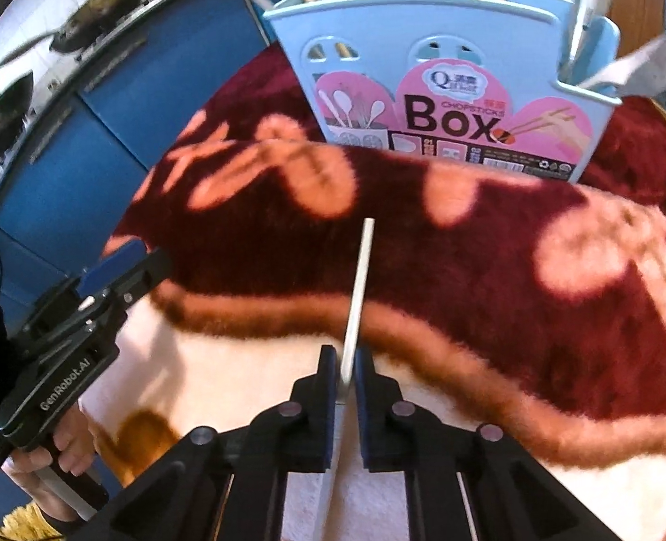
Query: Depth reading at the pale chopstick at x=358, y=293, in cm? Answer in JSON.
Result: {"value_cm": 12.9}
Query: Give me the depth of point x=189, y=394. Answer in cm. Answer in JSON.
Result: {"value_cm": 13.6}
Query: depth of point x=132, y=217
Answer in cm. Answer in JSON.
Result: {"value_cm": 23.3}
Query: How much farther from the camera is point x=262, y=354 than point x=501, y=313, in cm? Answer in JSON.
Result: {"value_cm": 2.5}
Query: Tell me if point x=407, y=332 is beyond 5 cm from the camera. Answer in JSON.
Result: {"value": true}
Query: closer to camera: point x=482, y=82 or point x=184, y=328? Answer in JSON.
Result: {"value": "point x=482, y=82"}
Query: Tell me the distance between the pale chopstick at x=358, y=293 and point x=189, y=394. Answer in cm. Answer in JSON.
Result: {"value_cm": 10.9}
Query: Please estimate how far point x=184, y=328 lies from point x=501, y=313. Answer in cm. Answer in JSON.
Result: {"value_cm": 17.1}
